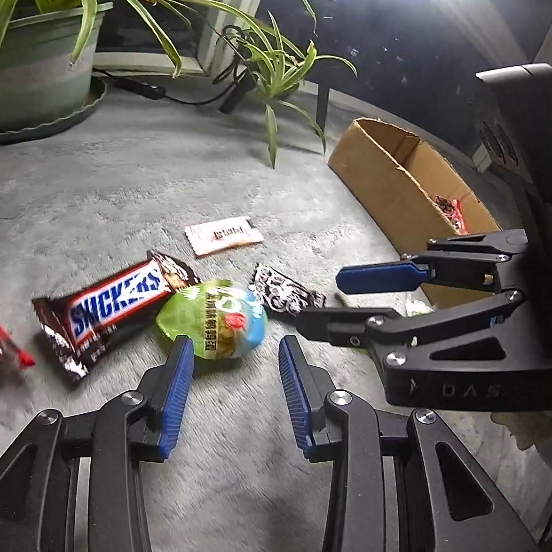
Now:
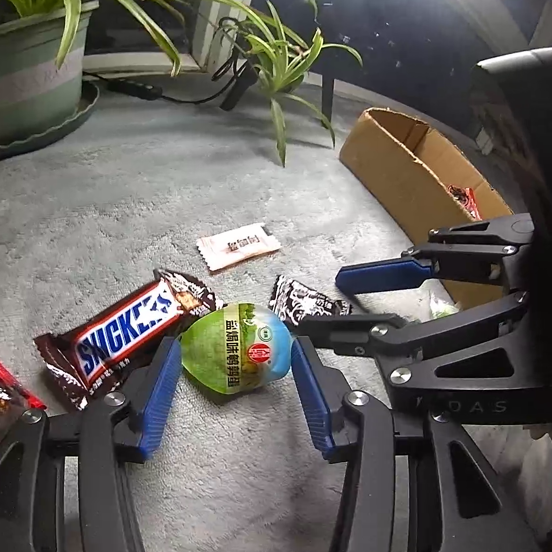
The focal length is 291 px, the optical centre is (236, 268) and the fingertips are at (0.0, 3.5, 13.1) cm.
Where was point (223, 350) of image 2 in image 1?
[202, 315]
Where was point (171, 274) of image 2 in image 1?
[162, 256]
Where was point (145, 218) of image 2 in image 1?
[140, 205]
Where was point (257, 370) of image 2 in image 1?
[233, 337]
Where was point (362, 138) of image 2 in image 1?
[351, 146]
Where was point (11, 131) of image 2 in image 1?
[23, 118]
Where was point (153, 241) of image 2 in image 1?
[145, 226]
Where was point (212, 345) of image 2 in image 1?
[193, 312]
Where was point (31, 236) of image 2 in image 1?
[35, 213]
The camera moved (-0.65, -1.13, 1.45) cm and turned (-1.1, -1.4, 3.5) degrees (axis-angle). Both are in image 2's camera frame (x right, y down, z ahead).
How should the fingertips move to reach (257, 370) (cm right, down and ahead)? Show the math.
In image 1: (233, 337)
Lens distortion: too large to triangulate
Depth by eye ~ 11.8 cm
Right of the camera ~ 0.9 cm
Down from the camera ~ 4.3 cm
Offset = (right, down, depth) - fingertips = (0.9, 4.3, 11.8) - (0.0, 3.5, 13.1) = (0.9, 0.8, -1.3) cm
Between the fingers? yes
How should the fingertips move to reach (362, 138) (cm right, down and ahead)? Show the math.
In image 1: (351, 146)
Lens distortion: too large to triangulate
Depth by eye ~ 23.0 cm
Right of the camera ~ 11.7 cm
Down from the camera ~ -12.0 cm
Offset = (right, down, depth) - fingertips = (11.7, -12.0, 23.0) - (0.0, 3.5, 13.1) = (11.7, -15.5, 9.9) cm
Between the fingers? no
